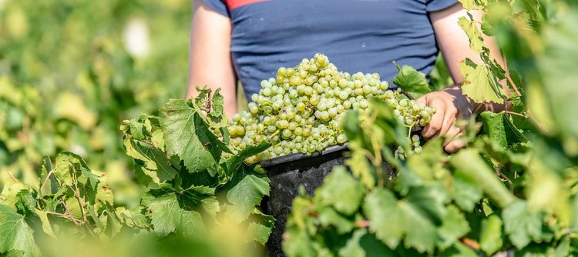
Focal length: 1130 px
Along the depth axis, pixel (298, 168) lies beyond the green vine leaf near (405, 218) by 0.5 m.
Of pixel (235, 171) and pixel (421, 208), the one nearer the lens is pixel (421, 208).
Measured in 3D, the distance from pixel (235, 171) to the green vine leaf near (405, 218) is 0.6 m.
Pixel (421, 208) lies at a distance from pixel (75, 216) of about 0.9 m.
